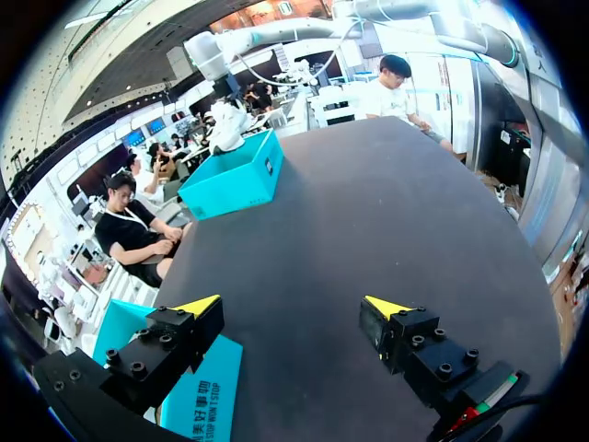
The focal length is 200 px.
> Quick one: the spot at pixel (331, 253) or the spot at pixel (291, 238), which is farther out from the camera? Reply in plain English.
Depth comparison of the spot at pixel (291, 238) and the spot at pixel (331, 253): the farther is the spot at pixel (291, 238).
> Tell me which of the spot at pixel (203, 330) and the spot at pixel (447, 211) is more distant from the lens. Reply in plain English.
Of the spot at pixel (203, 330) and the spot at pixel (447, 211), the more distant from the viewpoint is the spot at pixel (447, 211).
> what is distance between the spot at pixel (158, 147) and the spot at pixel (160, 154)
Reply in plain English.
Measured point to point, the spot at pixel (158, 147) and the spot at pixel (160, 154) are 114 millimetres apart.
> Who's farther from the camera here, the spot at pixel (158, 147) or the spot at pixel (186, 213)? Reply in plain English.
Between the spot at pixel (186, 213) and the spot at pixel (158, 147), the one that lies farther from the camera is the spot at pixel (158, 147).
